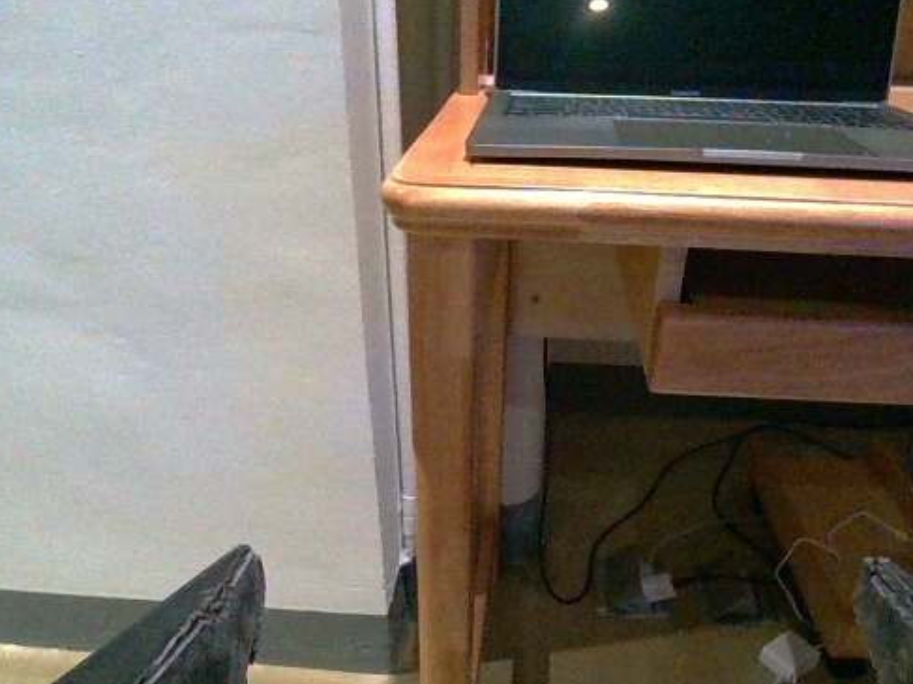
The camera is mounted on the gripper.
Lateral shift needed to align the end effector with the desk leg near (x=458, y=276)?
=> Left 0.026 metres.
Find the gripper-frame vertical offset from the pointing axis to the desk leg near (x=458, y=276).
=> Down 0.061 metres.
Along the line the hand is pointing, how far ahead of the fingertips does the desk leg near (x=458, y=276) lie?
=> Approx. 0.303 metres.
